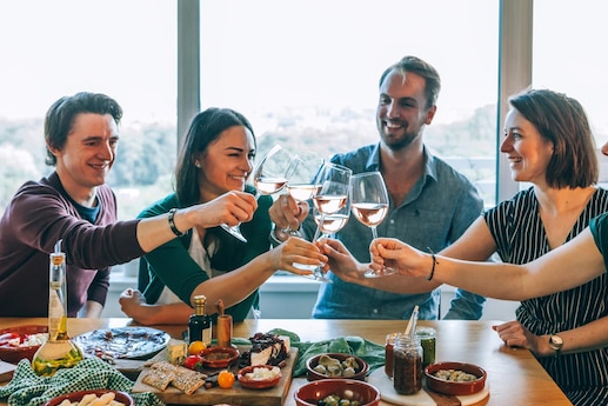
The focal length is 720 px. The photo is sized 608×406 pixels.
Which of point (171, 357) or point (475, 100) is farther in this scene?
point (475, 100)

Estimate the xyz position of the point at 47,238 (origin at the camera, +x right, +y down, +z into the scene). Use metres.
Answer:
(-0.77, 0.11, 2.16)

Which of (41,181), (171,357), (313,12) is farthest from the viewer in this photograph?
(313,12)

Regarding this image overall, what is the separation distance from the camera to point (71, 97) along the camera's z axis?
251 cm

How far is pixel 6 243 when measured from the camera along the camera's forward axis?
2.37 m

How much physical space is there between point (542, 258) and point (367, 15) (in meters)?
1.82

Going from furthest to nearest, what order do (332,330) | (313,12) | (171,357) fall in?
(313,12)
(332,330)
(171,357)

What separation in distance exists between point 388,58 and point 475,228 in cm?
138

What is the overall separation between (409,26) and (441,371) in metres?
2.24

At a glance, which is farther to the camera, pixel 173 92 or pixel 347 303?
pixel 173 92

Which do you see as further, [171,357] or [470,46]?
[470,46]

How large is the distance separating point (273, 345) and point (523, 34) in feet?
7.77

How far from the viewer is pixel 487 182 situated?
3561mm

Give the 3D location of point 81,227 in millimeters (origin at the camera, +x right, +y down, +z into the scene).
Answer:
(-635, 71, 2054)

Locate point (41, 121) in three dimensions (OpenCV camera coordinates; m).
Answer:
(-1.29, -0.40, 3.56)

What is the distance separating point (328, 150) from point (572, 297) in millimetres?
1701

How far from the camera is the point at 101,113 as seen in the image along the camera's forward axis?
252 cm

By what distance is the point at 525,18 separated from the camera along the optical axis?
3.40m

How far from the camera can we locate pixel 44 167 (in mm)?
3609

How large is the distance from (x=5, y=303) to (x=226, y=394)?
1.20m

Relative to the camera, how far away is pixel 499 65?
346cm

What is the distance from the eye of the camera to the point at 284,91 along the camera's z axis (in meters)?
3.49

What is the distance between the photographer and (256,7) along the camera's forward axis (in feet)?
11.4
